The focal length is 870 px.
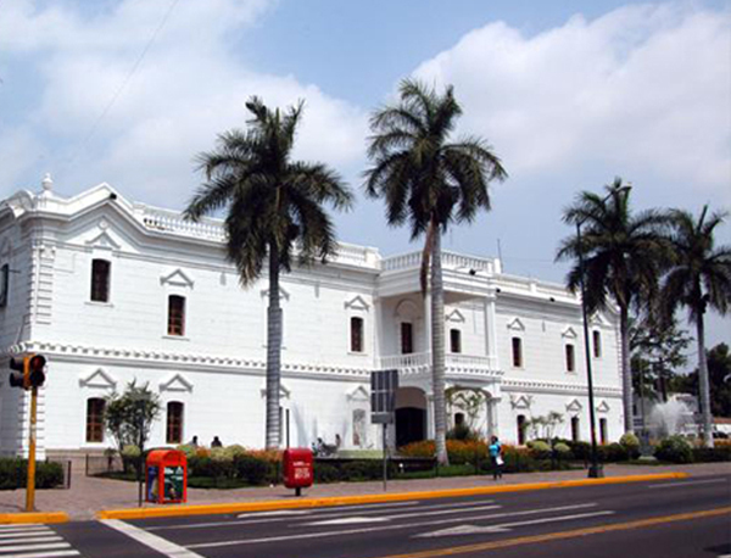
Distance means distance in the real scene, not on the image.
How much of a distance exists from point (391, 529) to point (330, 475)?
45.5ft

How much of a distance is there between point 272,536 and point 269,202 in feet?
59.1

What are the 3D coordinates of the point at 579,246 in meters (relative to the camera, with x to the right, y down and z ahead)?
(8.40, -1.27, 34.25)

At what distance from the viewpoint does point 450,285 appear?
4494 centimetres

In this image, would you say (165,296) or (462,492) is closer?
(462,492)

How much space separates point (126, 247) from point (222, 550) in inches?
1051

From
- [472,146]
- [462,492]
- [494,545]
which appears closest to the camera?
[494,545]

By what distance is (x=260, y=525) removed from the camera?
1547 cm

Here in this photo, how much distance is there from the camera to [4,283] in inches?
1430

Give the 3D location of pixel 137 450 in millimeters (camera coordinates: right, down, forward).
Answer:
(-8118, 6083, 31000)

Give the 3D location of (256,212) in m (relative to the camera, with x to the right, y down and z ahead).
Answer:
(-3.81, -2.32, 30.45)

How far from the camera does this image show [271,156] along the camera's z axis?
31.1m

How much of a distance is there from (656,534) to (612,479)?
1776 cm

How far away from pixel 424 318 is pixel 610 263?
33.4 feet

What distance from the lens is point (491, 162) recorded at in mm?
34281

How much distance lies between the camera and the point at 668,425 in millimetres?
69438

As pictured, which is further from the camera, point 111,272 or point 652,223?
point 652,223

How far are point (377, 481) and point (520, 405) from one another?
2505 cm

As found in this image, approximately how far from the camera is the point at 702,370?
1881 inches

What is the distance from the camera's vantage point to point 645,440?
145ft

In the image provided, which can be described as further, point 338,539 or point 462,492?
point 462,492

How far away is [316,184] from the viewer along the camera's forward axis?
102 ft

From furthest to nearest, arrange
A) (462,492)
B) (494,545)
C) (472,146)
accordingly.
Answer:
1. (472,146)
2. (462,492)
3. (494,545)
